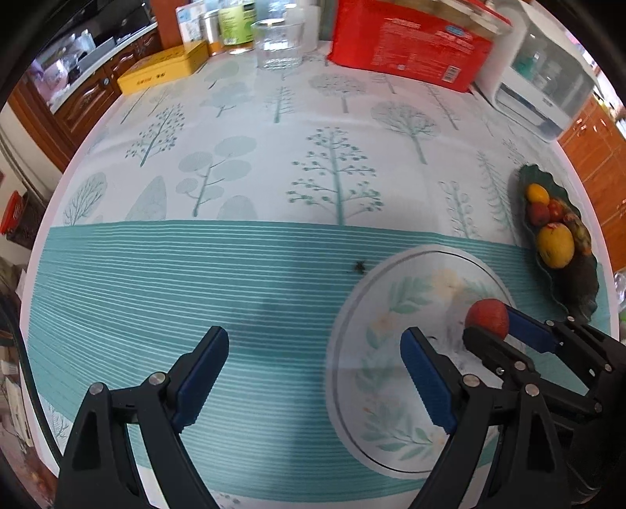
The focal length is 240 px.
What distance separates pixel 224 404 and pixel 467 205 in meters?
0.289

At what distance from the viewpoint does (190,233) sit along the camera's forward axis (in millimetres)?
187

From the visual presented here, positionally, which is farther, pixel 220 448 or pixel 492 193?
pixel 492 193

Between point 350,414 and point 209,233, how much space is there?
0.586 ft

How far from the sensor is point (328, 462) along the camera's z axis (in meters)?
0.132

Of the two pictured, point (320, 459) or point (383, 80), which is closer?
point (320, 459)

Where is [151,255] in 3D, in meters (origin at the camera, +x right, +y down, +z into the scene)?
(-0.141, -0.008, 0.179)

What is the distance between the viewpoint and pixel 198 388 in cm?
7.6

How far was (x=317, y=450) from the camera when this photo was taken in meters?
0.136

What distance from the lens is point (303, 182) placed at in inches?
8.19

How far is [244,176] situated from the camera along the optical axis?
0.208 m

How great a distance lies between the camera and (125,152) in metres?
0.224

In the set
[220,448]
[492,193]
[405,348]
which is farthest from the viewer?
[492,193]

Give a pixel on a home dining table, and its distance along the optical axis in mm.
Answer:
(274, 165), 214 mm

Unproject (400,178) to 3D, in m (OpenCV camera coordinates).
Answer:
(0.087, -0.086, 0.216)

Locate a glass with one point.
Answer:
(279,45)

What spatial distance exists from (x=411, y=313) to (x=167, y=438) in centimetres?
17.3

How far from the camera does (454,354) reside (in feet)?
0.529

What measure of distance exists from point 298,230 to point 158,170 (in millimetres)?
177
